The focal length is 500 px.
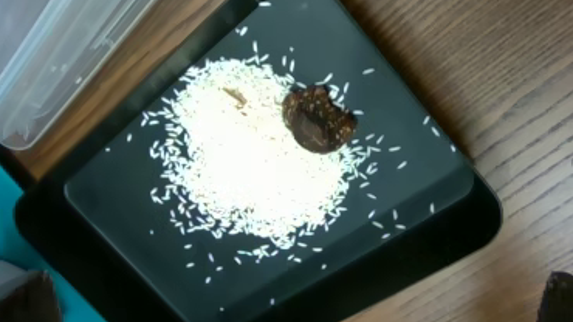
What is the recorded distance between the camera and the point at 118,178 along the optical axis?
359mm

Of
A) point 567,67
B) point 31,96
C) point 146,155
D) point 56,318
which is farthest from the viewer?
point 146,155

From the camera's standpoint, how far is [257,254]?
360mm

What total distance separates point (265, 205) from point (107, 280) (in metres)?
0.14

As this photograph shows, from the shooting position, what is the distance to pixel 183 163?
0.34 meters

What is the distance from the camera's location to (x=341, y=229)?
0.33 m

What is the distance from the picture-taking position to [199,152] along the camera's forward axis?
33.2 centimetres

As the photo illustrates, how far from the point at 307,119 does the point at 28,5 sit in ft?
0.63

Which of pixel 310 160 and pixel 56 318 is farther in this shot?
pixel 310 160

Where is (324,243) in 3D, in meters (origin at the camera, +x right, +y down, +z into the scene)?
(0.026, 0.055, 0.342)

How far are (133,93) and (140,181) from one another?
0.07 m

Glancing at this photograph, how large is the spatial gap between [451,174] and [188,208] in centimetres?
17.7

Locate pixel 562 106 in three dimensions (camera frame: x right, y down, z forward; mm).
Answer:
(151, -30, 269)

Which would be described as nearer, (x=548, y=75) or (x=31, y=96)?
(x=548, y=75)

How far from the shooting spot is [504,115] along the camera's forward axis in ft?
0.92

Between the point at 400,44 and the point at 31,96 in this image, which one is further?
the point at 31,96

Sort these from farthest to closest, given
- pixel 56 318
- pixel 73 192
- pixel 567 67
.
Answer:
pixel 73 192
pixel 567 67
pixel 56 318

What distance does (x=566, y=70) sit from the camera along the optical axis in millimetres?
260

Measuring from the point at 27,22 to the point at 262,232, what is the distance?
0.21m

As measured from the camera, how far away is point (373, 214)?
0.32 meters

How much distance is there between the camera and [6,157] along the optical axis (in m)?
0.38

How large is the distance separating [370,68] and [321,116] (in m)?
0.04

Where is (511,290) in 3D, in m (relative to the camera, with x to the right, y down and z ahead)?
(0.145, 0.083, 0.327)
